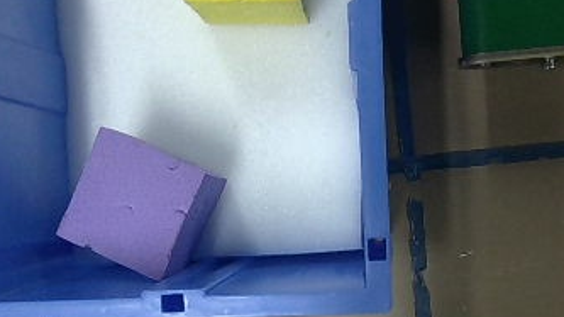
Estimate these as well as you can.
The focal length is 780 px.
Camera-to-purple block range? The camera is 41 centimeters from the purple block.
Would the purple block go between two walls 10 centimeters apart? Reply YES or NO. YES.
